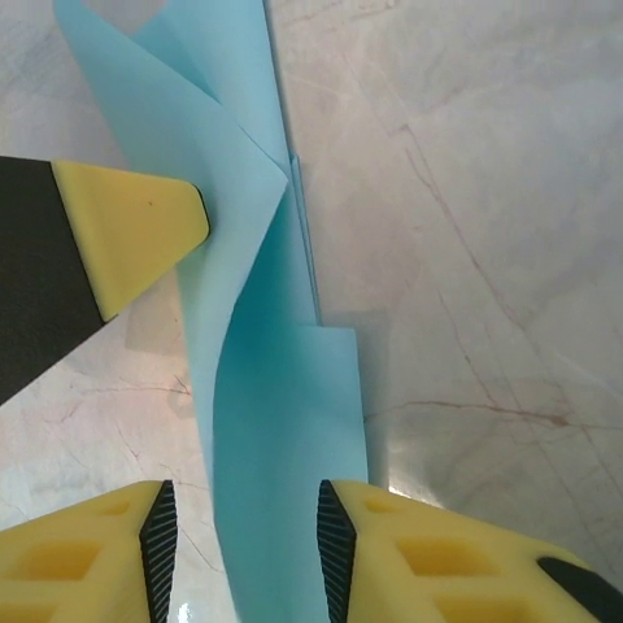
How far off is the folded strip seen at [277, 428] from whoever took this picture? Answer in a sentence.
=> From the viewpoint of this photo, the folded strip seen at [277, 428] is 12 cm away.
